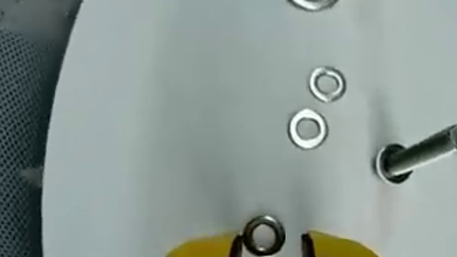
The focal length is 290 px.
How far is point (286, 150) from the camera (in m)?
0.138
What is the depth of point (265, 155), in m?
0.137
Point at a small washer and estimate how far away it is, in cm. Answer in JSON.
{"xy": [306, 114], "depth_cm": 14.3}
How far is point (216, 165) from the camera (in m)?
0.136
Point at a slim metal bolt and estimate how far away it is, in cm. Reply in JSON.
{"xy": [398, 161], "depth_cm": 11.5}
